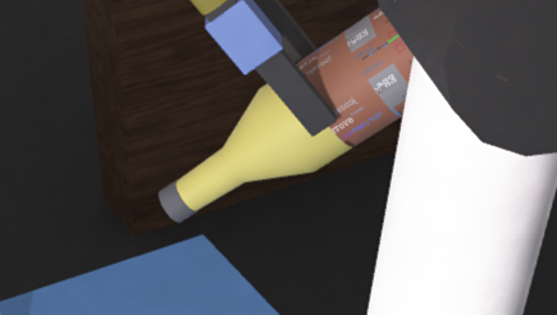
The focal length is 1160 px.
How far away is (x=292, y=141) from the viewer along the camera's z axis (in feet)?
2.804

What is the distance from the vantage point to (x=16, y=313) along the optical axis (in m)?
1.182

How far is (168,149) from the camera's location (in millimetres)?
2625

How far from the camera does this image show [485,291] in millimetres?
566

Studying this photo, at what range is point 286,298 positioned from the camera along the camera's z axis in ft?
8.153

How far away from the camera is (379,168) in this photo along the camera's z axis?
2945 millimetres

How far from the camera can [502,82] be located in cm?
48.8

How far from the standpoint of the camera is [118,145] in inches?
102.67

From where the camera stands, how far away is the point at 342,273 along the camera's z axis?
256.4 centimetres
